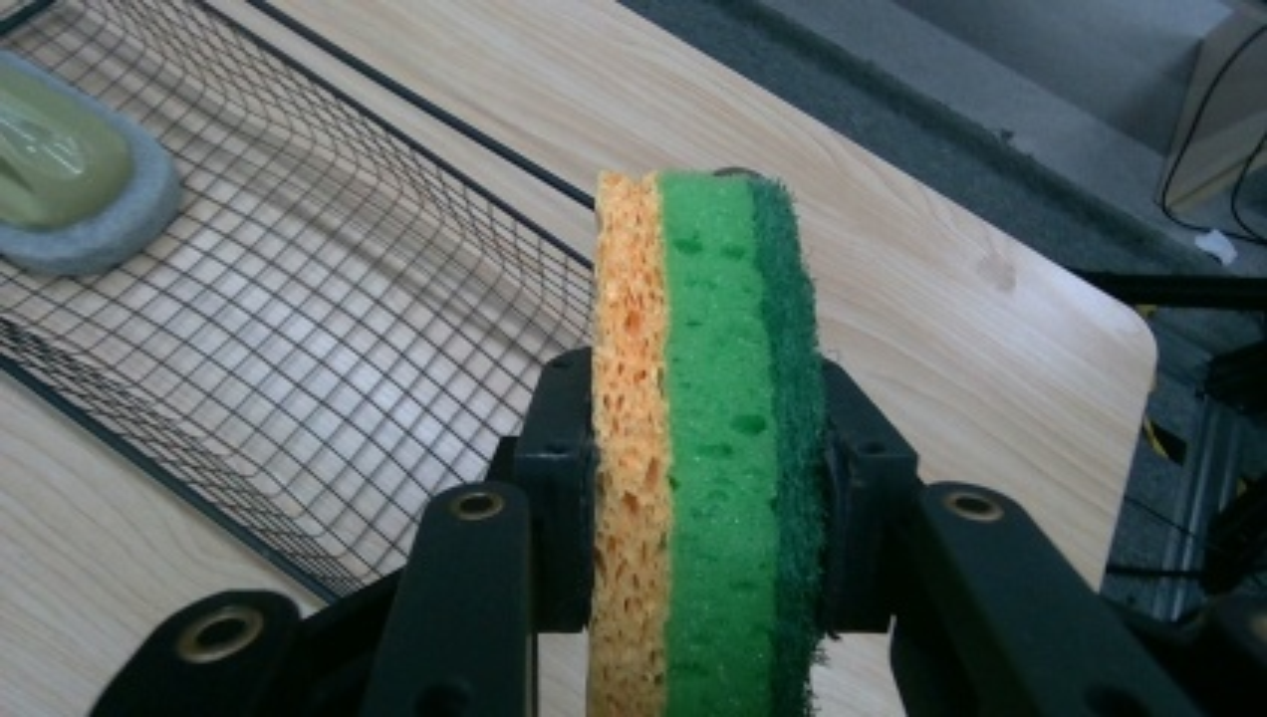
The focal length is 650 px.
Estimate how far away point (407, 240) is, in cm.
31.9
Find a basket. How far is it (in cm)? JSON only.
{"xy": [300, 354], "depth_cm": 29.2}
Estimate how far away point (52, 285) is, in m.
0.286
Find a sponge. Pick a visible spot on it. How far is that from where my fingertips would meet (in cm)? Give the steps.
Where the fingertips would meet: pixel (683, 407), depth ≈ 11.2 cm
Sponge: pixel (706, 345), depth ≈ 8.1 cm
Forward = object depth − fingertip depth = 8.1 − 11.2 = -3.1 cm
Right of the fingertips ≈ 0.0 cm
Down from the fingertips ≈ -1.0 cm
Distance = √(forward² + right² + down²) = √((-3.1)² + 0.0² + (-1.0)²) = 3.3 cm
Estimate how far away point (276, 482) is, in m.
0.270
